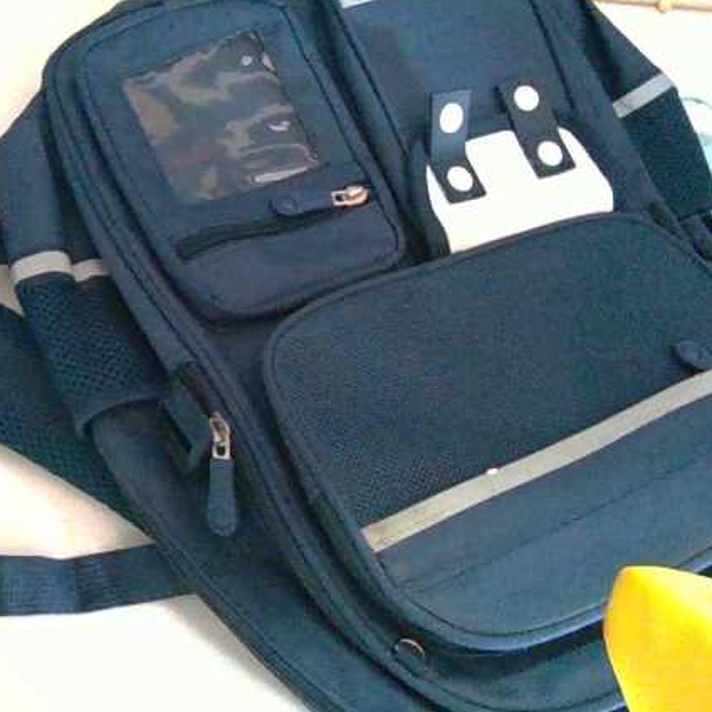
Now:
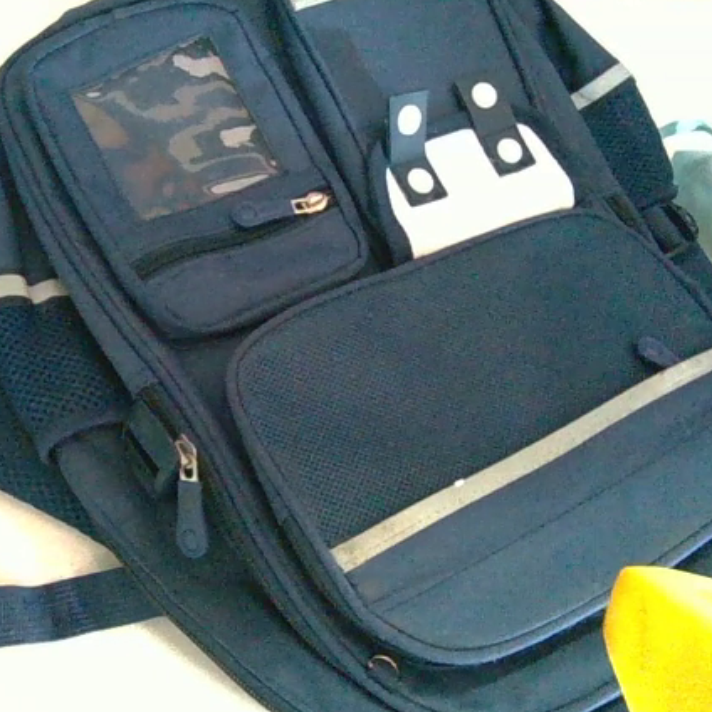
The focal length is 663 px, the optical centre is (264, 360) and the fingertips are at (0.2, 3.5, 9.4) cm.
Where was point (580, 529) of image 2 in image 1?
[615, 524]
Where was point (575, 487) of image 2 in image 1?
[611, 482]
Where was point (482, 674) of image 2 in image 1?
[510, 663]
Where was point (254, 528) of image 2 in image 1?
[284, 506]
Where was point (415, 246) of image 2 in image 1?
[453, 241]
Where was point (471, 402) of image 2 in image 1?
[505, 394]
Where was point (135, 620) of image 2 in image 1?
[162, 597]
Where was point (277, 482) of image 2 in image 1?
[310, 462]
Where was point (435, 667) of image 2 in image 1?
[463, 653]
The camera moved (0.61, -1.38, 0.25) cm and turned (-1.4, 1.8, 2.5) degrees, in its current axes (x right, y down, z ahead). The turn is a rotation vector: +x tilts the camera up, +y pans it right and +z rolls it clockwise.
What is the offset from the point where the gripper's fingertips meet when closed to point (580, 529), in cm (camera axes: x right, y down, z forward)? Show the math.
Same point in image 1: (615, 524)
Lens distortion: small
Corrected for the turn = (615, 524) rotated by (1.4, -1.8, -2.5) degrees = (593, 490)
Disparity in y = 490 - 529 = -39 px
Pixels from centre = 490 - 360 = 130 px
Depth = (focal length * move down - pixels from centre * move ahead) / disparity = (663 * (-1.38) - 130 * 0.25) / (-39) = (-914.94 - 32.5) / (-39) = -947.44 / (-39) = 24.3 cm
Right of the camera: about 11.7 cm
Down from the camera: about 6.3 cm
From the fingertips = (right, down, depth) - fingertips = (11.7, 6.3, 24.3) - (0.2, 3.5, 9.4) = (11.5, 2.8, 14.9) cm
Is that point where the fingertips would close? no
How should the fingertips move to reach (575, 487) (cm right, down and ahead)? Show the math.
Same point in image 1: (611, 482)
Lens distortion: small
Corrected for the turn = (611, 482) rotated by (1.4, -1.8, -2.5) degrees = (588, 449)
Disparity in y = 449 - 487 = -38 px
Pixels from centre = 449 - 360 = 89 px
Depth = (focal length * move down - pixels from centre * move ahead) / disparity = (663 * (-1.38) - 89 * 0.25) / (-38) = (-914.94 - 22.25) / (-38) = -937.19 / (-38) = 24.7 cm
Right of the camera = (x - centre x) * depth / focal length = (575 - 264) * 24.7 / 663 = 11.6 cm
Down from the camera = (y - centre y) * depth / focal length = (487 - 360) * 24.7 / 663 = 4.7 cm
From the fingertips = (right, down, depth) - fingertips = (11.6, 4.7, 24.7) - (0.2, 3.5, 9.4) = (11.4, 1.2, 15.3) cm
Is that point where the fingertips would close? no
